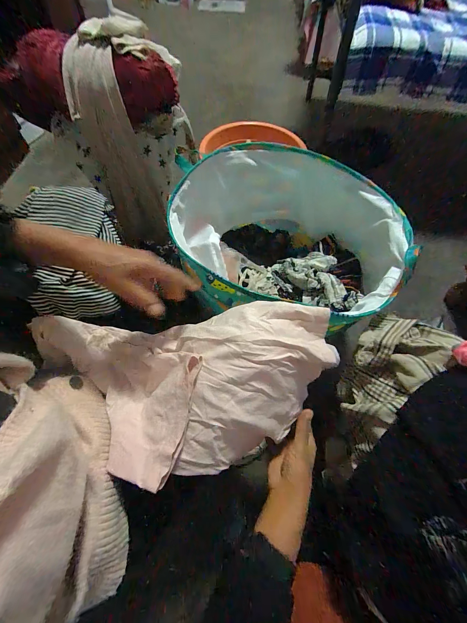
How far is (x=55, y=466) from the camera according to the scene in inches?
8.60

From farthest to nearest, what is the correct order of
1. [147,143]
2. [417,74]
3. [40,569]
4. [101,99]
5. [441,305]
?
[441,305]
[417,74]
[147,143]
[101,99]
[40,569]

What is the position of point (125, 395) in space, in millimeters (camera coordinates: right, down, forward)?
(-167, 131, 393)

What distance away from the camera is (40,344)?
375 mm

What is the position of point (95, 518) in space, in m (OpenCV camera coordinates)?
(-0.160, 0.240, 0.293)

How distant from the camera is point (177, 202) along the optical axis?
0.548 meters

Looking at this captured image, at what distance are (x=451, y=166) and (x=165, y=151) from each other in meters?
1.120

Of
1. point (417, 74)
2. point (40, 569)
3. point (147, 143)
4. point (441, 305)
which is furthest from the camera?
point (441, 305)

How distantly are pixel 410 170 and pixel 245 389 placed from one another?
49.45 inches

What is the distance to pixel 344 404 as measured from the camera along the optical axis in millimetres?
413

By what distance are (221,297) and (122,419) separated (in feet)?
0.905

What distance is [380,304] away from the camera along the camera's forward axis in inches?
18.47

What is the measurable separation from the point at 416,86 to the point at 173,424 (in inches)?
47.21

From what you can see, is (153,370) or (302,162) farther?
(302,162)

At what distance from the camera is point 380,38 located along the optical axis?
0.730 metres

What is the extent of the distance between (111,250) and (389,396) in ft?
1.453

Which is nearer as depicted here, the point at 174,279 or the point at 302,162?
the point at 174,279

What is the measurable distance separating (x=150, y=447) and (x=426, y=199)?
1433mm

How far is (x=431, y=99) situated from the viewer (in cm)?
84.7

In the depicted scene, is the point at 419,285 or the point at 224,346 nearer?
the point at 224,346

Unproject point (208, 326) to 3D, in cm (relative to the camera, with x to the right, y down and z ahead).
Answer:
(-3.6, 2.2, 37.2)

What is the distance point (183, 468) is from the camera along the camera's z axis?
33.1cm

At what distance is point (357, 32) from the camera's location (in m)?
0.728
